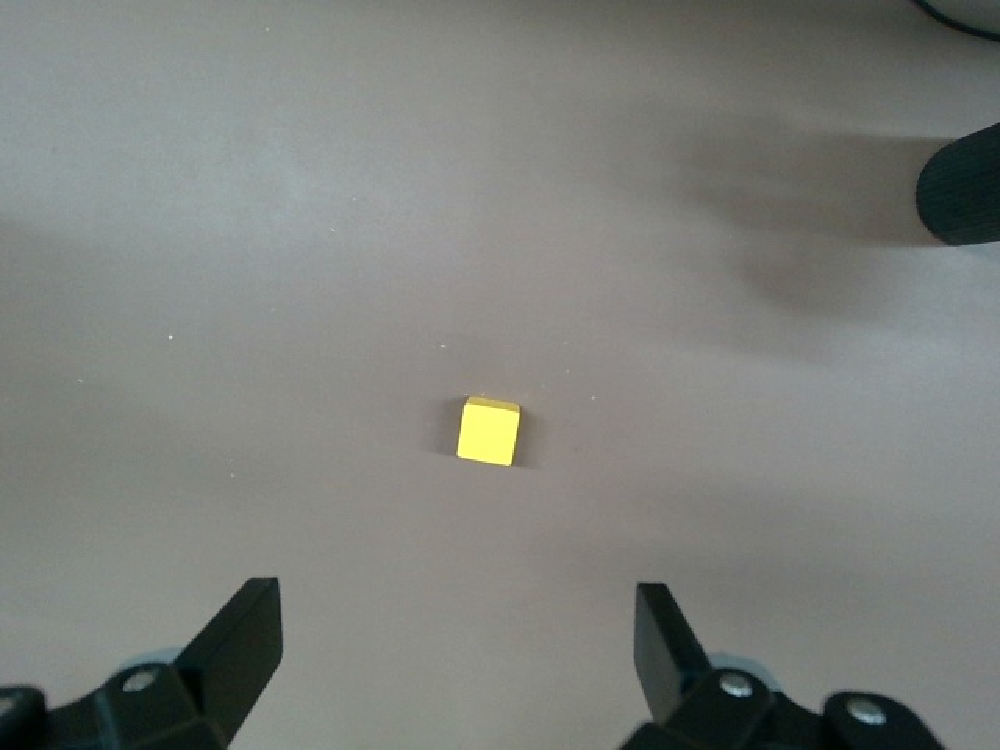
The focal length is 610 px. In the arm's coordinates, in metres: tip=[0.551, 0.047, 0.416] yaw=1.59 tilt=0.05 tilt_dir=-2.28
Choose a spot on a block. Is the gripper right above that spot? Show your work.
Block: at (488, 436)
Where the gripper would land: (503, 410)
Gap right in the image ≈ -0.013 m
Gap up in the image ≈ -0.024 m
Image right, in the arm's axes = (cos(yaw), sin(yaw)) = (cos(1.59), sin(1.59)) = (-0.019, 1.000)
Image up, in the arm's axes = (-sin(yaw), cos(yaw)) = (-1.000, -0.019)
Move = gap right · image right + gap up · image up = -0.013 · (-0.019, 1.000) + (-0.024) · (-1.000, -0.019) = (0.024, -0.013) m
Goal = tip + move = (0.551, 0.047) + (0.024, -0.013) = (0.575, 0.034) m
Distance to move = √(0.024² + (-0.013)²) = 0.027 m
Lined up (within 0.02 m)? 0.027 ≥ 0.02, so no
